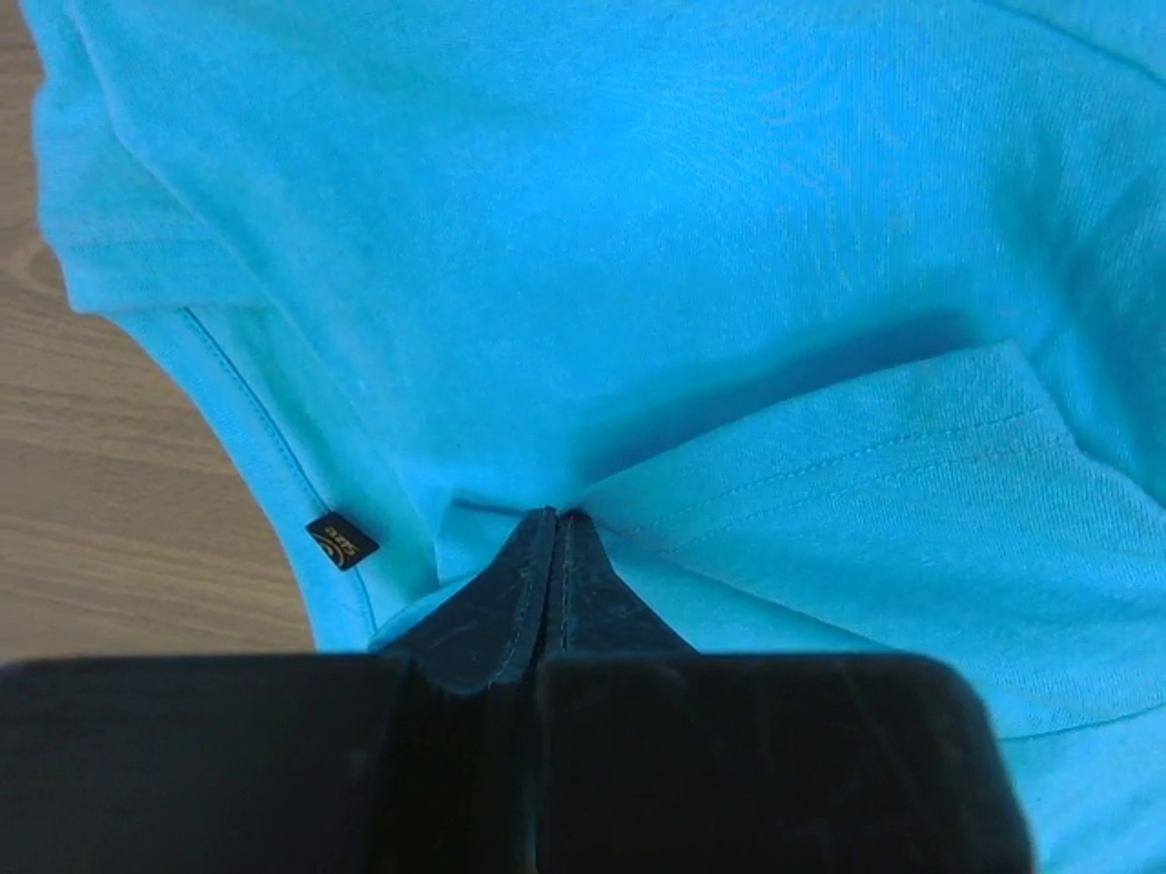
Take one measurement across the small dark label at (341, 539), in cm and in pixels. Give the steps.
Real size ~ 1.6 cm
Endpoints: (320, 518), (363, 560)
Apparent size = sqrt((363 - 320)**2 + (560 - 518)**2) = 60 px
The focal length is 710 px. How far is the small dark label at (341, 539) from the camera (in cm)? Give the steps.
Distance = focal length * real size / apparent size = 710 * 1.6 / 60 = 18.9 cm
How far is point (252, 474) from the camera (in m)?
0.193
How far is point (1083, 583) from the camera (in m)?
0.129
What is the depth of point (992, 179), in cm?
11.2
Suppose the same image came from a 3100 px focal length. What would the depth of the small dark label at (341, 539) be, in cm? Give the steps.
Distance = focal length * real size / apparent size = 3100 * 1.6 / 60 = 82.7 cm
